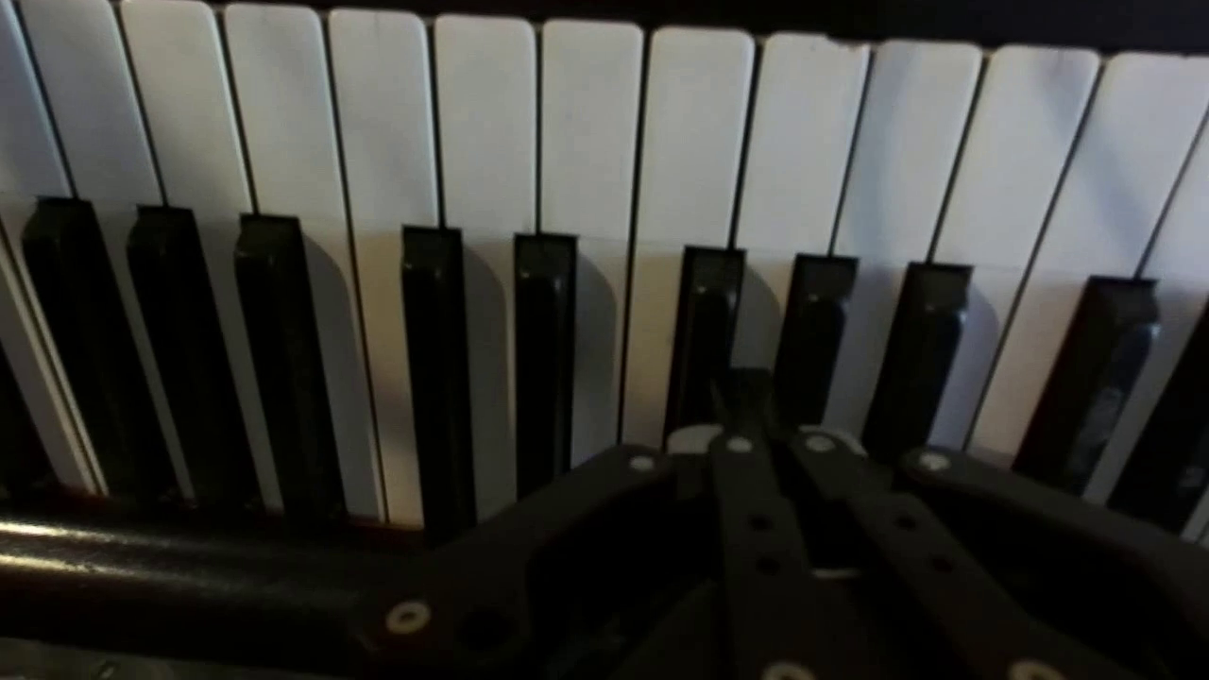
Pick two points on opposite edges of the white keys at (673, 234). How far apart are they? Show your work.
Real size ≈ 2.3 cm
Endpoints: (635, 230), (729, 242)
Size in the image = sqrt((729 - 635)^2 + (242 - 230)^2) = 95 px
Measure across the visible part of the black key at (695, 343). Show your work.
Real size ≈ 1.5 cm
Endpoints: (674, 341), (732, 348)
Size in the image = sqrt((732 - 674)^2 + (348 - 341)^2) = 58 px
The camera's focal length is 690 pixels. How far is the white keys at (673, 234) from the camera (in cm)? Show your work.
Distance from the camera = focal length * real size / size in the image = 690 * 2.3 / 95 = 16.7 cm
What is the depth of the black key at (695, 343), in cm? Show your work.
Distance from the camera = focal length * real size / size in the image = 690 * 1.5 / 58 = 17.8 cm
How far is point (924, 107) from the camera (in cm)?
15.0
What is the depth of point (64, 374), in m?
0.188
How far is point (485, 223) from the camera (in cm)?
17.0
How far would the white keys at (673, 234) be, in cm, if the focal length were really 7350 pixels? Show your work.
Distance from the camera = focal length * real size / size in the image = 7350 * 2.3 / 95 = 177.9 cm
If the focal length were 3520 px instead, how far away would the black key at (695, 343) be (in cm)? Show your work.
Distance from the camera = focal length * real size / size in the image = 3520 * 1.5 / 58 = 91.0 cm
